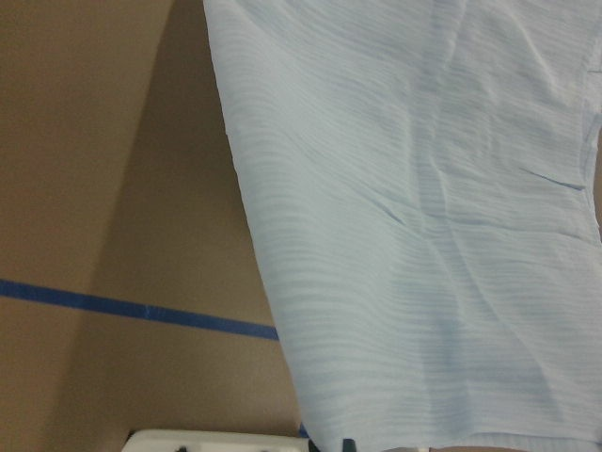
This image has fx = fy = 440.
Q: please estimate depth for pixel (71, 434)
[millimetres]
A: 265 millimetres
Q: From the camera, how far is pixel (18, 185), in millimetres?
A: 253 millimetres
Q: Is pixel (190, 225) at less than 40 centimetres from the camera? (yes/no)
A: yes
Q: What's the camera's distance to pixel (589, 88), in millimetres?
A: 390 millimetres
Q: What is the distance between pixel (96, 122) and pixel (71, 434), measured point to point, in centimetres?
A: 19.0 centimetres
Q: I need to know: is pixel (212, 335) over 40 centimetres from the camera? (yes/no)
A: no
